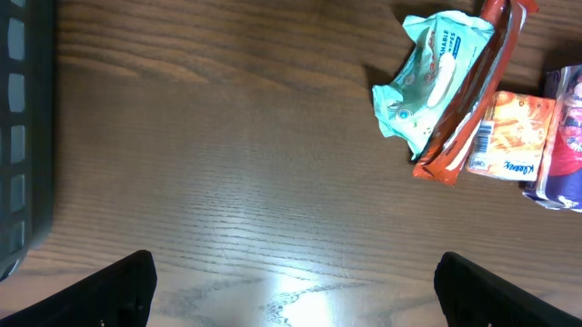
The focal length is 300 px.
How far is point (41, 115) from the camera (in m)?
0.248
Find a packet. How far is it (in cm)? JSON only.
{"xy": [449, 35], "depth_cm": 22.6}
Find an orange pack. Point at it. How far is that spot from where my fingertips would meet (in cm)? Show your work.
Where the fingertips would meet: pixel (290, 268), depth ≈ 9.5 cm
Orange pack: pixel (512, 132), depth ≈ 25.0 cm
Forward = object depth - fingertip depth = 25.0 - 9.5 = 15.5 cm
Right of the fingertips ≈ 18.8 cm
Down from the fingertips ≈ -6.1 cm
Total distance = √(forward² + right² + down²) = √(15.5² + 18.8² + (-6.1)²) = 25.1 cm
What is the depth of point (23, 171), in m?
0.233
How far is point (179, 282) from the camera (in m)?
0.288
